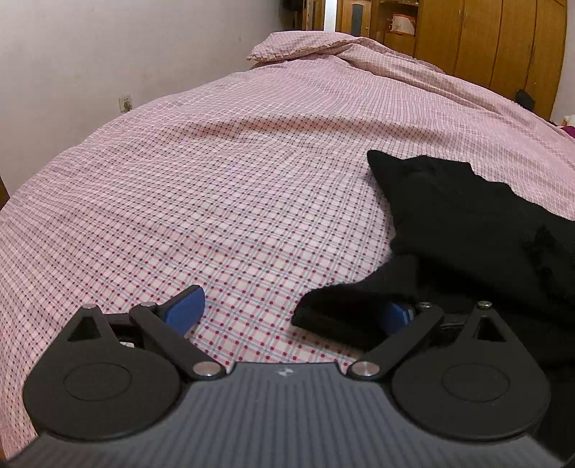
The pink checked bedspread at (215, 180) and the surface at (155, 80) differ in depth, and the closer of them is the pink checked bedspread at (215, 180).
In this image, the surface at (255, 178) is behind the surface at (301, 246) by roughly 64 mm.
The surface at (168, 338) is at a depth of 72 mm.
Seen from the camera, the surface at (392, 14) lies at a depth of 2143 mm.
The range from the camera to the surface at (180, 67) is 1538 mm.
